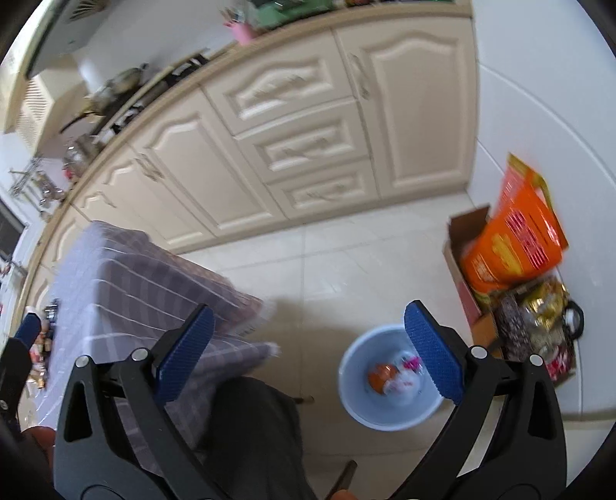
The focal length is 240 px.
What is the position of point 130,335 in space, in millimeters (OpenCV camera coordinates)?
(-191, 104, 183)

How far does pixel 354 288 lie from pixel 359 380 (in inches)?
13.94

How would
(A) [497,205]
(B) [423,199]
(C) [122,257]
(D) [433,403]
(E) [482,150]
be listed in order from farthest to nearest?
(B) [423,199], (E) [482,150], (A) [497,205], (D) [433,403], (C) [122,257]

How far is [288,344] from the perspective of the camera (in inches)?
31.93

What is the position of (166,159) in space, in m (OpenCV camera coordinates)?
(-0.545, -0.299, 0.750)

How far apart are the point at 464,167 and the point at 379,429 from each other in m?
0.917

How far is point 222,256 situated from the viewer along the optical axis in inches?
46.60

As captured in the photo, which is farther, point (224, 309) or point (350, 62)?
point (350, 62)

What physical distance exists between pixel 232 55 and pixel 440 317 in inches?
40.06

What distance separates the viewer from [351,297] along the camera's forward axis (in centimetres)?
83.6

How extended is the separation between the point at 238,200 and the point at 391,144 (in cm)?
63.2

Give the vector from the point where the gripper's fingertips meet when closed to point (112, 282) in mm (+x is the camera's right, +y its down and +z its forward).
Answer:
(-245, 18, 85)

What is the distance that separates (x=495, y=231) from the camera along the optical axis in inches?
19.65

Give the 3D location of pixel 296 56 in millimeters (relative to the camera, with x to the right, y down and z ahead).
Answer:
(-35, -480, 492)

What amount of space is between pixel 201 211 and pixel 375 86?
2.847 feet

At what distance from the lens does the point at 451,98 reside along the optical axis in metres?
0.547

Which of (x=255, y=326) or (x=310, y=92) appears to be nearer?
(x=255, y=326)

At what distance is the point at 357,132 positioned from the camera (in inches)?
27.10

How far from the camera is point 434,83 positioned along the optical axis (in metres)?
0.519

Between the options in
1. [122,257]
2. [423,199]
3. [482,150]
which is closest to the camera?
[122,257]

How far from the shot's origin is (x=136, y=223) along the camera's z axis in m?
1.063

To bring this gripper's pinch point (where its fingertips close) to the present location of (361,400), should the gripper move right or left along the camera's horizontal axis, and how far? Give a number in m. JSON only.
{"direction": "right", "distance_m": 0.133}

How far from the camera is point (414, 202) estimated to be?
0.964 metres

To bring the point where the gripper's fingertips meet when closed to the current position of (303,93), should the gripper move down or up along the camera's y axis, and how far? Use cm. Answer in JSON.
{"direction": "up", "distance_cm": 44.7}

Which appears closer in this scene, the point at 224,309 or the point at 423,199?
the point at 224,309

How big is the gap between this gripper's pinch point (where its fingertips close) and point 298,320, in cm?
77.5

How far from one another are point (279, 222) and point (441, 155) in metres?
0.740
